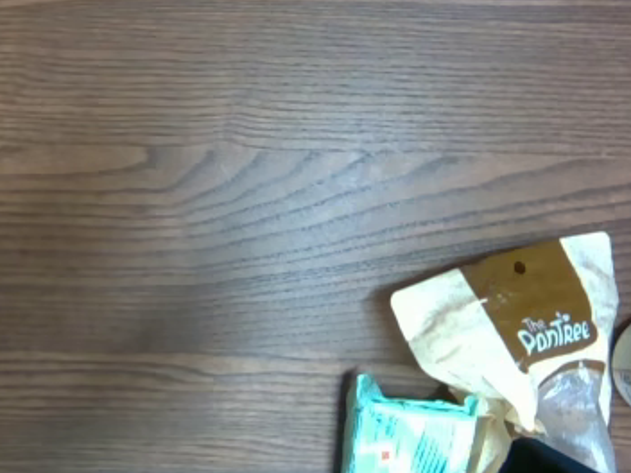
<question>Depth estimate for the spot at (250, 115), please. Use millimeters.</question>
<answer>347 mm from the camera.</answer>
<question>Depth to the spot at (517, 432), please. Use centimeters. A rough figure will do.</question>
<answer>That's 33 cm.</answer>
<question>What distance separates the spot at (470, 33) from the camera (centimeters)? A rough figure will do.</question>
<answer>That's 38 cm.</answer>
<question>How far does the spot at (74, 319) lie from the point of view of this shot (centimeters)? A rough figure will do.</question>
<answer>Close to 32 cm.</answer>
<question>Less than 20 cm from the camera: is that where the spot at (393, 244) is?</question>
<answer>no</answer>
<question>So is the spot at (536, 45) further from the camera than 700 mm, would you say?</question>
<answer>no</answer>
